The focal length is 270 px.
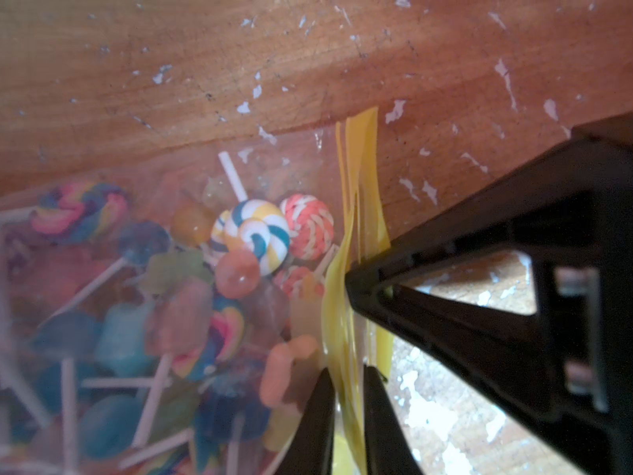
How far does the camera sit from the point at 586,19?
0.11m

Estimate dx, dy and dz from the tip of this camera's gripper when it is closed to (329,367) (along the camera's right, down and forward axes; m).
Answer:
(-0.006, -0.004, 0.002)

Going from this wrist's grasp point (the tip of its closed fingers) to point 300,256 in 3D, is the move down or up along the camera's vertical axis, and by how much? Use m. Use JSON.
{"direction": "up", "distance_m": 0.041}

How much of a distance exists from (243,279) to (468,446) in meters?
0.12

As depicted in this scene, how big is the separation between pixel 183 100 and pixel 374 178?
3.15 inches

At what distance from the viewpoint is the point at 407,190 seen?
10.9 cm

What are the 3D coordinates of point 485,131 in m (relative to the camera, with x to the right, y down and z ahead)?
(0.074, -0.044, 0.108)

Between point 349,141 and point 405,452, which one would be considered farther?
point 349,141

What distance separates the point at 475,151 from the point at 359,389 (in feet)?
0.34

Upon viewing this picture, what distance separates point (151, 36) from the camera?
108mm

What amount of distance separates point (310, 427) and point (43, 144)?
13.2cm

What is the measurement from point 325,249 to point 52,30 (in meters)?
0.13

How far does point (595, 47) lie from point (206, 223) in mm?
187

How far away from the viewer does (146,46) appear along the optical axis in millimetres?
108

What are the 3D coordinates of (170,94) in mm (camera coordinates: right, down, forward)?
(-56, -52, 108)

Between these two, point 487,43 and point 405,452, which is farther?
point 487,43

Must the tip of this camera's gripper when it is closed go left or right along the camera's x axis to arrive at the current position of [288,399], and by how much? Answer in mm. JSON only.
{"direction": "left", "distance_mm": 20}

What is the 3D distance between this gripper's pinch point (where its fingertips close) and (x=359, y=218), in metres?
0.06

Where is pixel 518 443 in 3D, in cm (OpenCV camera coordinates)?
(9.1, 8.7, 11.3)

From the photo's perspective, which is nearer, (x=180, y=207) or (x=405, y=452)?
(x=405, y=452)

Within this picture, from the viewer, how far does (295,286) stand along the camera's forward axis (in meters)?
0.10

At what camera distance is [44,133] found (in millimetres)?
109

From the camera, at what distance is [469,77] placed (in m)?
0.11

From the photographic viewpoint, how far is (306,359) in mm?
95

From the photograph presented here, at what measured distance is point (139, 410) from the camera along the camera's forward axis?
0.09 meters
